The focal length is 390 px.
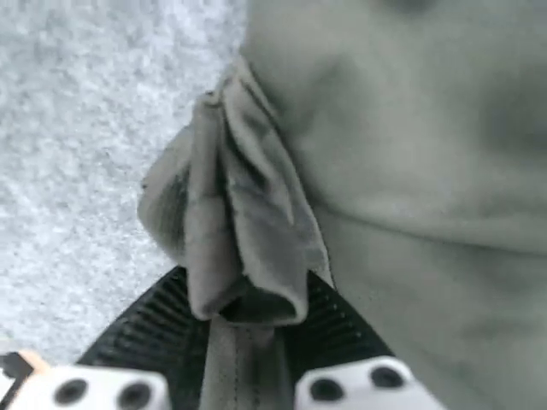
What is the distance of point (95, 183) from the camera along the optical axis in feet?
0.37

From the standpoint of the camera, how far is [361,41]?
8.6cm

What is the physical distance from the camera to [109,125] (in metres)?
0.10

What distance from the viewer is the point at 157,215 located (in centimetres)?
11.3

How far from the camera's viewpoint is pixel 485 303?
0.396 feet

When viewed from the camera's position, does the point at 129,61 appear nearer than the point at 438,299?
Yes

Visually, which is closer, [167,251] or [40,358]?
[167,251]

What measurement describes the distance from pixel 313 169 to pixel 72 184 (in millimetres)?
70

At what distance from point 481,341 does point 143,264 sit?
0.376 ft

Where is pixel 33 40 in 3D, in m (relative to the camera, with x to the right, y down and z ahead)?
(-0.056, -0.038, 0.093)

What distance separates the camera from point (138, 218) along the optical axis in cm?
11.8

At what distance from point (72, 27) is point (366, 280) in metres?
0.11

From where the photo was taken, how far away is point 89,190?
0.12 m

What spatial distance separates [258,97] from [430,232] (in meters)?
0.06

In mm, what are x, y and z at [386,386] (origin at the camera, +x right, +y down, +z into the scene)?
(23, 37, 77)

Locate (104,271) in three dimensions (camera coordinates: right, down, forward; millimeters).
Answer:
(-55, 24, 132)

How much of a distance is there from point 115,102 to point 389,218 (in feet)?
0.26

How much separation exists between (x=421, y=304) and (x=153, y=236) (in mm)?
87

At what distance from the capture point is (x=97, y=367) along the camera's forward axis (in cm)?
7.8

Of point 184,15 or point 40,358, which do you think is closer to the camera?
point 184,15

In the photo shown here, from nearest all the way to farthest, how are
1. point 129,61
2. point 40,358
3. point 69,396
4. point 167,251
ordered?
point 69,396, point 129,61, point 167,251, point 40,358

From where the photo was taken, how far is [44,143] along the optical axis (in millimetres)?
108

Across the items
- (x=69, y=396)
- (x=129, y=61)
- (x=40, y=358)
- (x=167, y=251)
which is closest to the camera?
(x=69, y=396)
